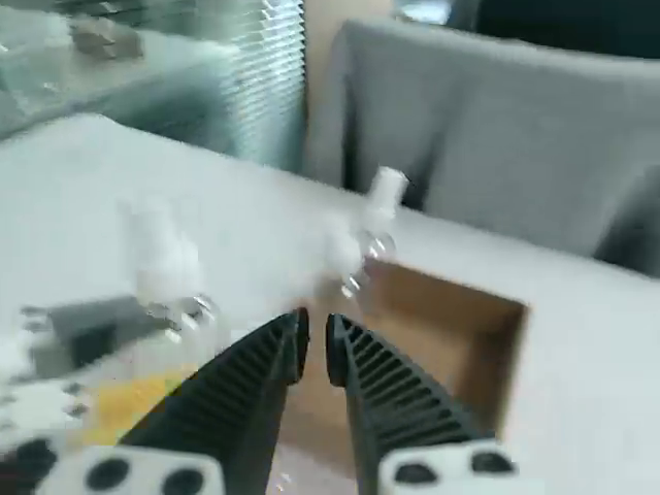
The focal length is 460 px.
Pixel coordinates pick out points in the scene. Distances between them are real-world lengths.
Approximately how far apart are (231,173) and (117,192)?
0.140m

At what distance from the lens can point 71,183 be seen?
1.915ft

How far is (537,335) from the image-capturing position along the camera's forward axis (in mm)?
411

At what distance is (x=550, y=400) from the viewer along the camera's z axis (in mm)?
355

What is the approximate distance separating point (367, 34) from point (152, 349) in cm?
46.7

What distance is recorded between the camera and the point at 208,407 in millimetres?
91

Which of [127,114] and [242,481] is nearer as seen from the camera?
[242,481]

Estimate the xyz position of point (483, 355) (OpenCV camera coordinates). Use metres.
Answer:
(0.118, 0.088, 0.384)

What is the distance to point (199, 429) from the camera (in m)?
0.085

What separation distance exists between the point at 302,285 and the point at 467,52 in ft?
0.932

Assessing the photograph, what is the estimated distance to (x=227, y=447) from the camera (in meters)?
0.081

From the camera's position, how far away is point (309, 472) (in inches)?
11.79

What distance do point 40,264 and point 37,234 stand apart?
0.056 m

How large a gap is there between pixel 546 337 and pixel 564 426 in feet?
0.292

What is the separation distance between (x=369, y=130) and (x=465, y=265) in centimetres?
22.0

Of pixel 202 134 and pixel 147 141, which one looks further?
pixel 202 134

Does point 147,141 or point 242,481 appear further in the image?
point 147,141

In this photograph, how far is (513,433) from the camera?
0.332 m

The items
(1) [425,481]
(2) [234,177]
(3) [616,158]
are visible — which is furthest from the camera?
(2) [234,177]

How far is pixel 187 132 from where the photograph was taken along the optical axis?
1.010m

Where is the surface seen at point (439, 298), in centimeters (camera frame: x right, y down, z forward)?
(8.5, 4.3, 39.3)

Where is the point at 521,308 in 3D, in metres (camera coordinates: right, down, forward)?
(0.141, 0.047, 0.361)

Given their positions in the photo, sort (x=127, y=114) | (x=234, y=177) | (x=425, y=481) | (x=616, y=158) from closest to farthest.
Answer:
(x=425, y=481) < (x=616, y=158) < (x=234, y=177) < (x=127, y=114)
